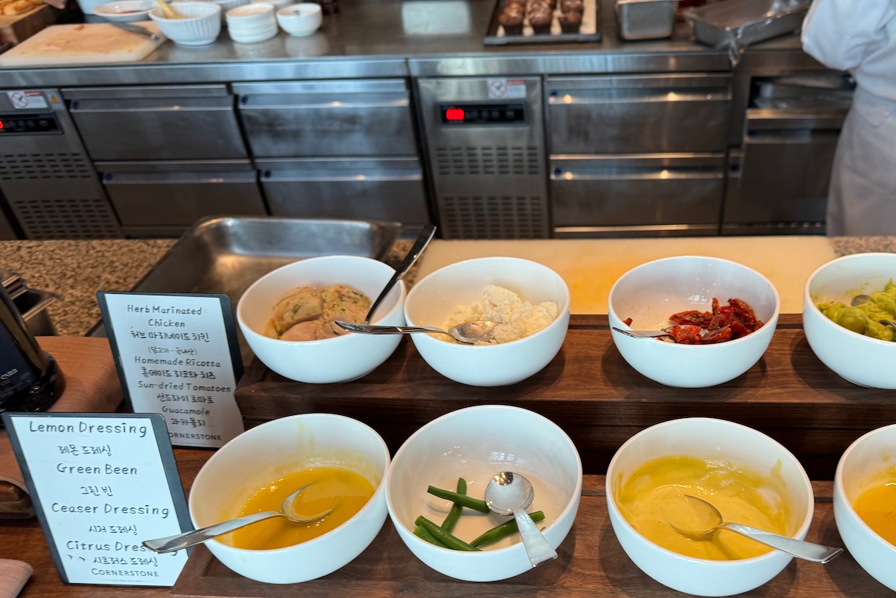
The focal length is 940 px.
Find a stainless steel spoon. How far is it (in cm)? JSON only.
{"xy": [231, 527], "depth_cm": 60.9}
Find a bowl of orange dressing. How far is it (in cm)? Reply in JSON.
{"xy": [706, 485], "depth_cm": 66.6}
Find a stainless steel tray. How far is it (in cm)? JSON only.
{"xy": [255, 253], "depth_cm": 104.6}
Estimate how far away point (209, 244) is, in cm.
103.4
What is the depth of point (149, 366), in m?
0.769
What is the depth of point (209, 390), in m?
0.774
